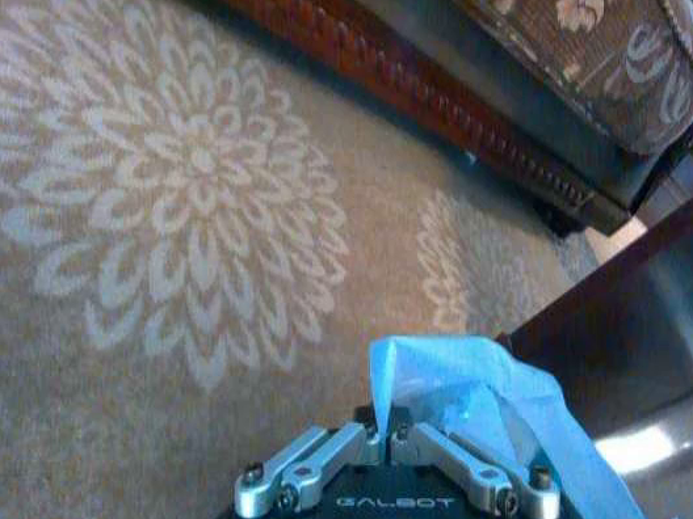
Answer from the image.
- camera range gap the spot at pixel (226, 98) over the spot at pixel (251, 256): 3.7 in
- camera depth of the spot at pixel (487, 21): 23.7 in
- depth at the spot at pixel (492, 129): 34.3 in
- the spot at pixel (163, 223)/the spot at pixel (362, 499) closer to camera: the spot at pixel (362, 499)
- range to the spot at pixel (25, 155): 16.6 in
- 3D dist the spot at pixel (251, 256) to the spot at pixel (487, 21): 16.1 in
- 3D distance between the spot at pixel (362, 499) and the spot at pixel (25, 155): 17.7 in
